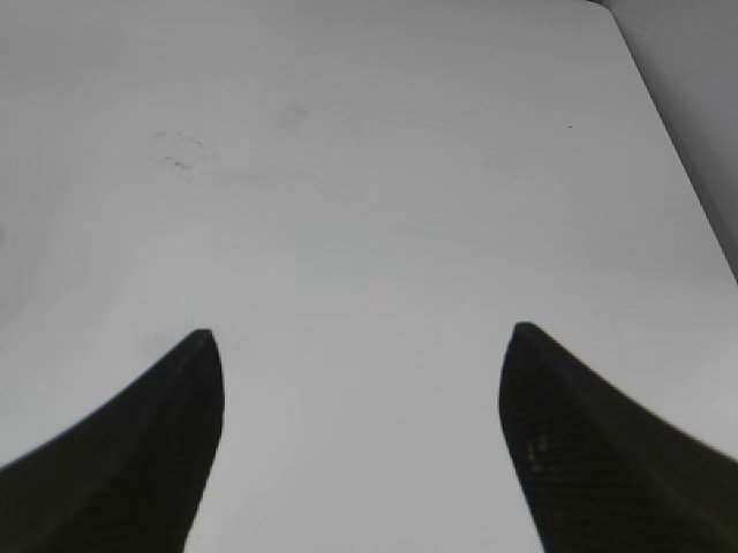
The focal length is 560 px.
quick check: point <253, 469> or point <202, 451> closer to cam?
Pretty sure it's point <202, 451>.
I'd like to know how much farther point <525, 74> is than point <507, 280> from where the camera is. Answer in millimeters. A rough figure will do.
137 mm, approximately.
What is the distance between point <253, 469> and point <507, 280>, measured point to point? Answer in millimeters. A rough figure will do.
The distance is about 201 mm.
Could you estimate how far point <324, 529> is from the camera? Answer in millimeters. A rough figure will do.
I'd say 289 mm.
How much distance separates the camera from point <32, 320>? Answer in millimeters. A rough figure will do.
That's 349 mm.
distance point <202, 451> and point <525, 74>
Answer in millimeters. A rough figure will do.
I'd say 495 mm.
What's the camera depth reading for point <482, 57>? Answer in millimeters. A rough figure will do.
Close to 536 mm.
